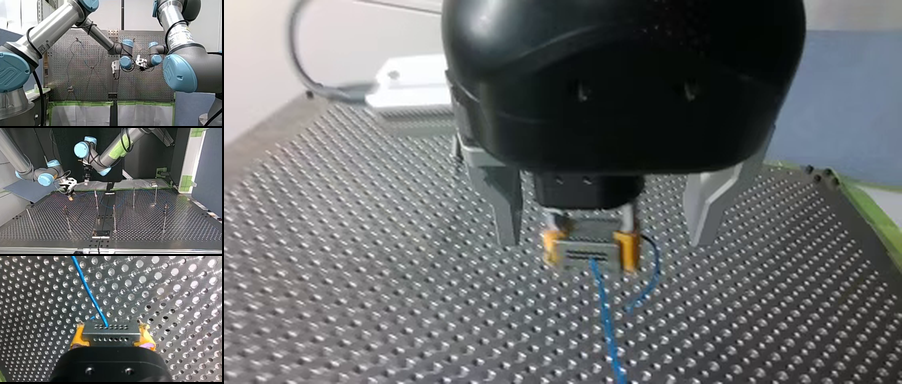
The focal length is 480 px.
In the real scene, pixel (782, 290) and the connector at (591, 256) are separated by 28.7 cm, point to point.
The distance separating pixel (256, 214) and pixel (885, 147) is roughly 97.1 cm.
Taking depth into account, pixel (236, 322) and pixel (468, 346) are 17.4 cm apart.
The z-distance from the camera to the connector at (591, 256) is 32.2 cm.
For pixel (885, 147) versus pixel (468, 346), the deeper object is pixel (885, 147).
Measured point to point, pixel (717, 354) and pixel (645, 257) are 13.0 cm apart.
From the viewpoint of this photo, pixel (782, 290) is 51.0 cm away.
